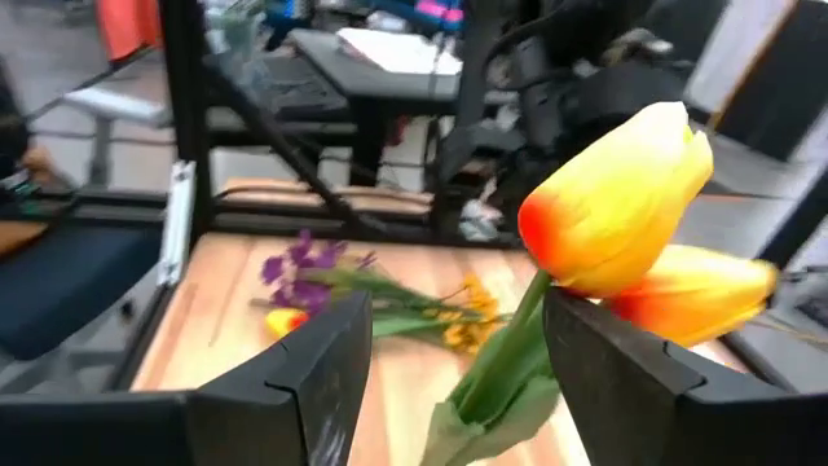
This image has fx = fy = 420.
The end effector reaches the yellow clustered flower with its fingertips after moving 4.7 cm right, 22.8 cm down and 33.1 cm forward.
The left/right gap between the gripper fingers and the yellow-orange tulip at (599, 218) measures 3.1 cm right.
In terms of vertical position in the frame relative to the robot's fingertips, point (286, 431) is further down.
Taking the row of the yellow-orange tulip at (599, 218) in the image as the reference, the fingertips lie below it.
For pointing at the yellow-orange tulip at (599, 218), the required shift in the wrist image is up.
